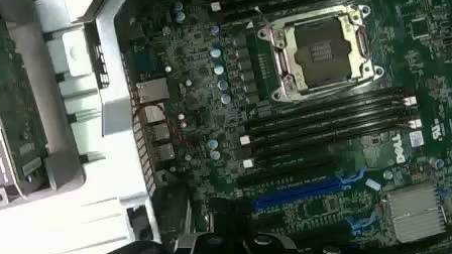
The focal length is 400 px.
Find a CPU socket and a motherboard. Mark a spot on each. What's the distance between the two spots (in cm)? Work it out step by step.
CPU socket: at (321, 46), depth ≈ 35.2 cm
Motherboard: at (309, 82), depth ≈ 35.2 cm
Offset across the image ≈ 3.3 cm
Depth offset = 35.2 - 35.2 = 0.0 cm
Total distance = sqrt(offset across the image^2 + depth offset^2) = sqrt(3.3^2 + 0.0^2) = 3.3 cm
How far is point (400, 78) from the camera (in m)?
0.356
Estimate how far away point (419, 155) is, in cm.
35.8
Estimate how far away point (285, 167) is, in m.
0.354
